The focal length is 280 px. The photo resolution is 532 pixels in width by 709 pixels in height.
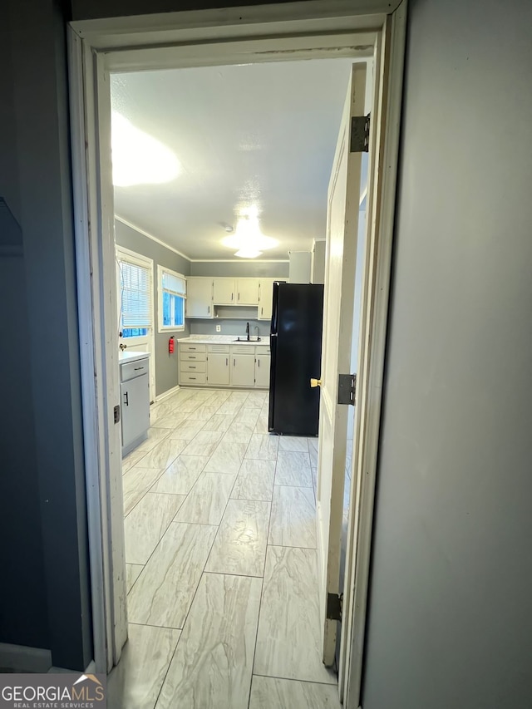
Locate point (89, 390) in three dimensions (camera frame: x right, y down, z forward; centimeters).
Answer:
(-57, 12, 92)

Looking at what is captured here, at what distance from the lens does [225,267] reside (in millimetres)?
5680

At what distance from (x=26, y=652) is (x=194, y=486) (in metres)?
1.23

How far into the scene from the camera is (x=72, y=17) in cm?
82

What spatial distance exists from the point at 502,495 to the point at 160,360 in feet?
15.2

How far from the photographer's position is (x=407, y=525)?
635 mm

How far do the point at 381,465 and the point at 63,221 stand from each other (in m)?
1.19

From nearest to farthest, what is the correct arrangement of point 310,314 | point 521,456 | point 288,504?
point 521,456 → point 288,504 → point 310,314

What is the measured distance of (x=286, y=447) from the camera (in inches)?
118

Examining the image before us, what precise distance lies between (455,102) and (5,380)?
1.38 m

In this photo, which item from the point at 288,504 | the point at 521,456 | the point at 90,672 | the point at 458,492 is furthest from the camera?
the point at 288,504

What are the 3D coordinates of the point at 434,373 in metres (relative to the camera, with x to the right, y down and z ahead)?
(0.33, 0.04, 0.55)

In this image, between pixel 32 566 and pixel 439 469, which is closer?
pixel 439 469

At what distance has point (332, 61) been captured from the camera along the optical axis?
1311 mm

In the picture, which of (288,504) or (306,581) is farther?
(288,504)

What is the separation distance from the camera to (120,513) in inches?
42.1

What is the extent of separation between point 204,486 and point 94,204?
201 centimetres

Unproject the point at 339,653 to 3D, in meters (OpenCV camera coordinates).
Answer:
(0.27, 1.08, 1.03)

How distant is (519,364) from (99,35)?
131 centimetres

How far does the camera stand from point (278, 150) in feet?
6.58

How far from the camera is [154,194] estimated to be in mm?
2717

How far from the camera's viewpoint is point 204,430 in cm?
341
